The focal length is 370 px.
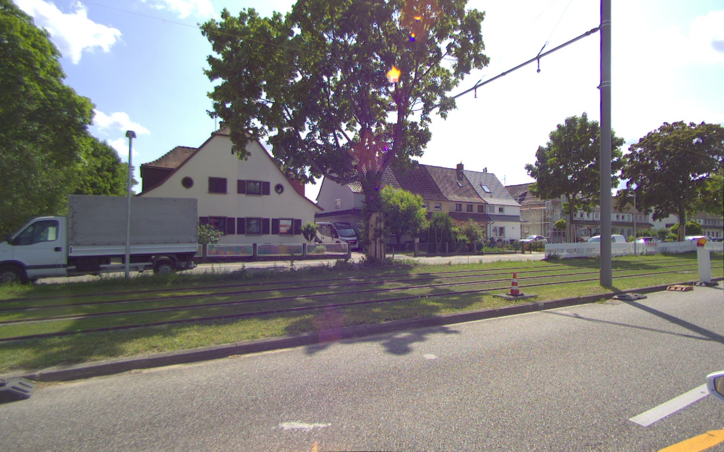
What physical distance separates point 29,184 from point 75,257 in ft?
31.6

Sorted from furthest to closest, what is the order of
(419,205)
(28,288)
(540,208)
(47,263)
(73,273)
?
1. (540,208)
2. (419,205)
3. (73,273)
4. (47,263)
5. (28,288)

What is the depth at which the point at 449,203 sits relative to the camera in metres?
44.4

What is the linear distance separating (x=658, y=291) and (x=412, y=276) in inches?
274

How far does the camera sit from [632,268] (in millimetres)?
16337

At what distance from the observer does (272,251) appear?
23.1m

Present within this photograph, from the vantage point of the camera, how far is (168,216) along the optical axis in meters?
13.2

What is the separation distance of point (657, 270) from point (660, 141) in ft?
85.1

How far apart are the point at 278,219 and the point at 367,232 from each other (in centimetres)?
1353

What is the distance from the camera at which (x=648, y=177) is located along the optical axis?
3417 cm

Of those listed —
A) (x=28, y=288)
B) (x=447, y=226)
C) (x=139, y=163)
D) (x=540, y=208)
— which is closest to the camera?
(x=28, y=288)

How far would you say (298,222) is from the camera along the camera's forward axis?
98.7 ft

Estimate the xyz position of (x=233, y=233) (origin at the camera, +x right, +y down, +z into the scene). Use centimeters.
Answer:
(-972, 34, 2763)

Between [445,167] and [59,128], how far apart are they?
43.3m

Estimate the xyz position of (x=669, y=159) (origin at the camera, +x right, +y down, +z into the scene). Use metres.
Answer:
(26.66, -5.84, 32.48)

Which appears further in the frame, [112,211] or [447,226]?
[447,226]

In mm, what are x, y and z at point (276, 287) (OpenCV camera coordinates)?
(-2519, 1597, 10547)

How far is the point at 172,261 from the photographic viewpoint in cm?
1352

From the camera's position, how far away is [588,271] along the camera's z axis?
1517 cm

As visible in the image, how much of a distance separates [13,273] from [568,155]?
93.1ft

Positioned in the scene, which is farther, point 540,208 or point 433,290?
point 540,208

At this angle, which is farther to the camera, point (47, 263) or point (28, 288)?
point (47, 263)

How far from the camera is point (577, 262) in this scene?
1972 cm
